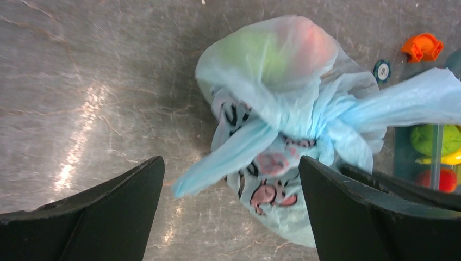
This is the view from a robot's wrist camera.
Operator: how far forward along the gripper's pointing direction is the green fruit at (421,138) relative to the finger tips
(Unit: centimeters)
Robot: 17.2 centimeters
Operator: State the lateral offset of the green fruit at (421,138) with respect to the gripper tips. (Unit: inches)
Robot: Right by 13.2 inches
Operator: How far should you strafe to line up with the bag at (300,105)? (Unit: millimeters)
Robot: Right by 59 millimeters
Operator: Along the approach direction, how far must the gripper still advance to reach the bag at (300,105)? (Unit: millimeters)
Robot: 66 millimeters
